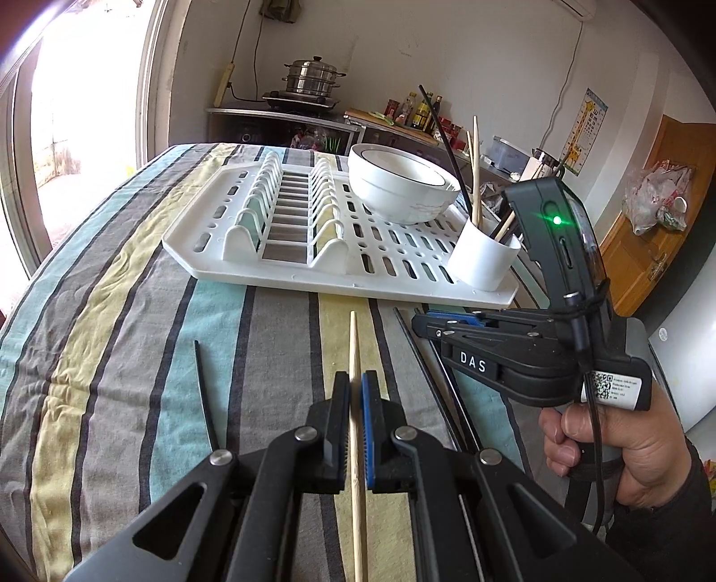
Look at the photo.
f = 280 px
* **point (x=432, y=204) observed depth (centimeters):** 29.9
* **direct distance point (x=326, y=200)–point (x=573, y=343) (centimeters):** 29.1
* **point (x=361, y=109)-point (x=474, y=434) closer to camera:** point (x=474, y=434)
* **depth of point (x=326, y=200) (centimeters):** 31.0
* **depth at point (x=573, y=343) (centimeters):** 9.2
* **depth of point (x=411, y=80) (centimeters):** 113.8
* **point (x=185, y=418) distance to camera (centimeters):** 12.8
